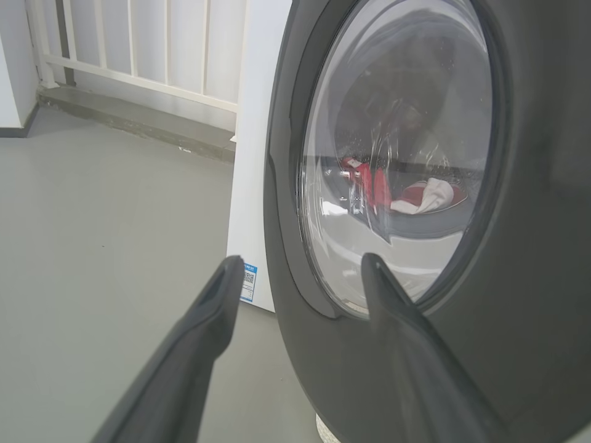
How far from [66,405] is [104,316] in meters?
0.171

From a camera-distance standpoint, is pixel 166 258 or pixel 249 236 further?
pixel 166 258

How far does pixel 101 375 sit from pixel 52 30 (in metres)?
1.498

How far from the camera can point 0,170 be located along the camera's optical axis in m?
0.880

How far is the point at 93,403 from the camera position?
1.480ft

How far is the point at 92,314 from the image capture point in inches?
22.63

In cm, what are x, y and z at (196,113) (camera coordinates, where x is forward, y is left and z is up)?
(134.5, 43.5, 47.2)

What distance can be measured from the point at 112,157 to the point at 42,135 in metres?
0.287

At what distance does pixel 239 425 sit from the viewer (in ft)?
1.585

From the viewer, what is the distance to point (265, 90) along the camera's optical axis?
0.456m

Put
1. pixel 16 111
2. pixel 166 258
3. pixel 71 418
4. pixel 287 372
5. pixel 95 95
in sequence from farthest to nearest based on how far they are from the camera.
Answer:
pixel 95 95 → pixel 16 111 → pixel 166 258 → pixel 287 372 → pixel 71 418

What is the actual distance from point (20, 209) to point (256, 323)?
67.4 centimetres

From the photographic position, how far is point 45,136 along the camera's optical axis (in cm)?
110.4

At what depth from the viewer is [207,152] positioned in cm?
125.1

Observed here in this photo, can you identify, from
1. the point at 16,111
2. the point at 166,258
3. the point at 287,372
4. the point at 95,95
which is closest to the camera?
the point at 287,372

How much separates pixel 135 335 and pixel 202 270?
0.710 feet

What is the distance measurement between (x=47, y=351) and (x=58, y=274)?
7.48 inches

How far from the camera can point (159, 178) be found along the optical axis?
1.048 meters

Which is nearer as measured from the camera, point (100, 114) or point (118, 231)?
point (118, 231)

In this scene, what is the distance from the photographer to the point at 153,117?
1307 mm

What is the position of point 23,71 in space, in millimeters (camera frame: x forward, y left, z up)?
(1175, 1064, 589)

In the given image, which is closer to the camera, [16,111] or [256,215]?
[256,215]

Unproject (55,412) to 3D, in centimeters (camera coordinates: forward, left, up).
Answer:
(42.6, 35.7, -28.4)
